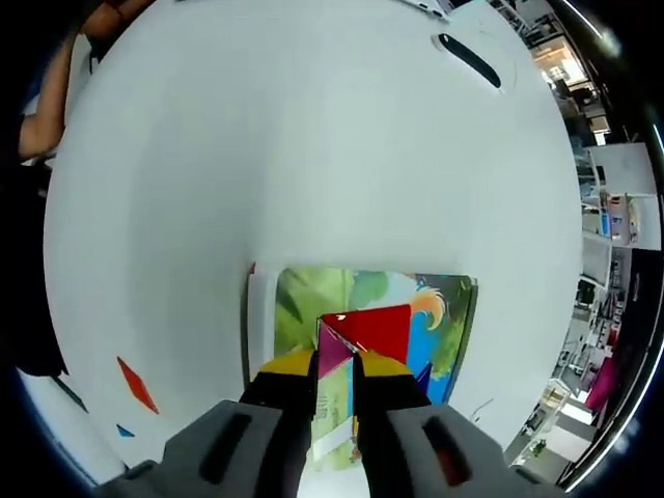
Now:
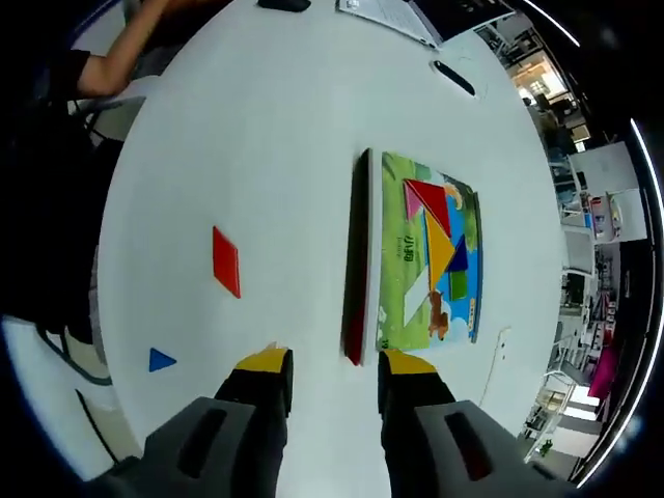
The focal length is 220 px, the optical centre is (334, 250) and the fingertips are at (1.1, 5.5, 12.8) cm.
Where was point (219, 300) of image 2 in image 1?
[145, 413]
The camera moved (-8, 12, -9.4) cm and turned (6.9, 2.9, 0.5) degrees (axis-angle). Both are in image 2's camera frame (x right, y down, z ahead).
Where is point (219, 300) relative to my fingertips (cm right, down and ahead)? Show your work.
Match in image 1: (145, 413)
Lens distortion: too large to triangulate
Estimated depth ≈ 16.6 cm
Right of the camera ≈ -9.9 cm
Down from the camera ≈ 4.3 cm
Offset = (right, down, depth) - fingertips = (-9.9, 4.3, 16.6) - (1.1, 5.5, 12.8) = (-11.0, -1.2, 3.8) cm
If I closed now, would that point be between the fingertips? no
